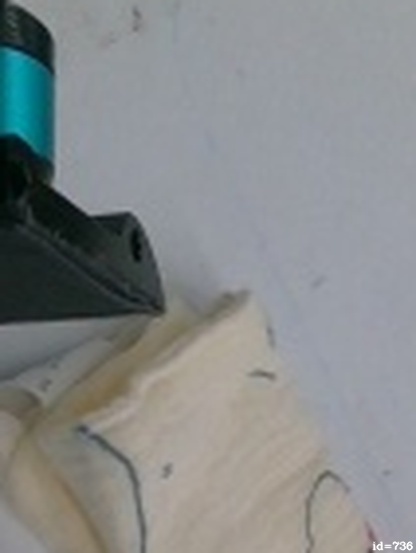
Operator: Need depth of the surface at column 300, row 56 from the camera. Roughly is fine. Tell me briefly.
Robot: Maybe 25 cm.
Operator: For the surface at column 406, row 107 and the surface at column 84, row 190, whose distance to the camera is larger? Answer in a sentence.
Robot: The surface at column 406, row 107 is the farther one.
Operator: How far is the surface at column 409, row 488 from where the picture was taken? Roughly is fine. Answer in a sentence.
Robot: The depth is 27 cm.
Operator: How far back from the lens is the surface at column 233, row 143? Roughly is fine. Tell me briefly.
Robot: About 23 cm from the camera.
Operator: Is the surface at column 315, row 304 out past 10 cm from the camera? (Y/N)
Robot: Y.
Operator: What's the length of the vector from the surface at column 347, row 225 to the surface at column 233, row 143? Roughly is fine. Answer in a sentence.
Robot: They're about 5 cm apart.
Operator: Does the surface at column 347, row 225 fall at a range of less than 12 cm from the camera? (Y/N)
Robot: N.
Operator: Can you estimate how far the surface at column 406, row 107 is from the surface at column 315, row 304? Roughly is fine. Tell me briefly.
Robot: approx 7 cm
